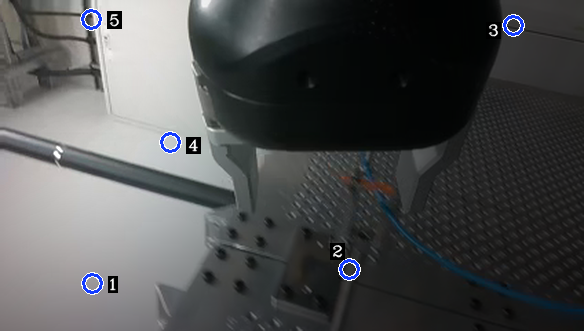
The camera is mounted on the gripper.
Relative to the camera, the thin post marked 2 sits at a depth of 0.4 m.
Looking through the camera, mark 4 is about 1.8 m away.
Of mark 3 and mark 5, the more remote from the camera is mark 5.
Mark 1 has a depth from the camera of 1.2 m.
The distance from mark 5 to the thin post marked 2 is 1.9 m.
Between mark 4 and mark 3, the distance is 1.3 m.
